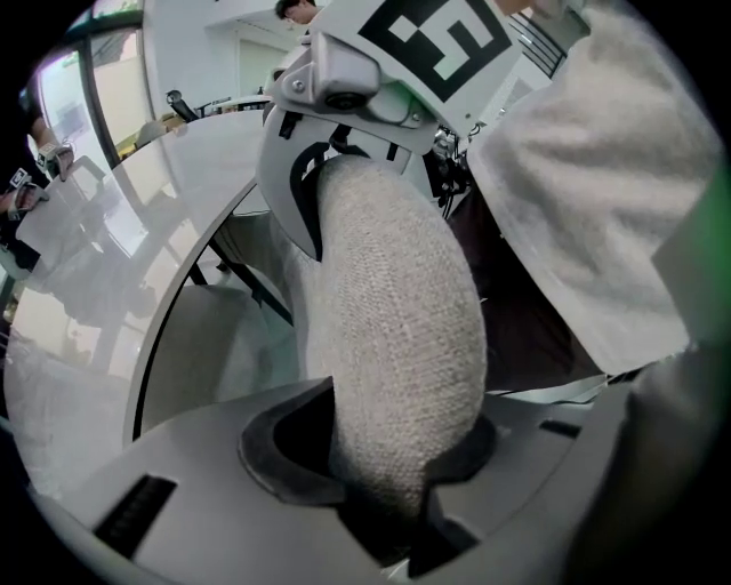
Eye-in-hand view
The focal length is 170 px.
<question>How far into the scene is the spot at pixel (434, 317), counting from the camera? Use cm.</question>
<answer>Depth: 6.6 cm.</answer>
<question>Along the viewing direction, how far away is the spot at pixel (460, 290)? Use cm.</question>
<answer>It's 6.7 cm away.</answer>
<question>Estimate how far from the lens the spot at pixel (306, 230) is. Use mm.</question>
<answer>It's roughly 128 mm from the lens.</answer>
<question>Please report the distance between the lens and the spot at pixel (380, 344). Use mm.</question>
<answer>70 mm.</answer>
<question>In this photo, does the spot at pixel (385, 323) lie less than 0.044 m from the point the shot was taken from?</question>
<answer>no</answer>
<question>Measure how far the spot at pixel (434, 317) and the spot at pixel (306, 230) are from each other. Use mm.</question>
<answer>They're about 114 mm apart.</answer>
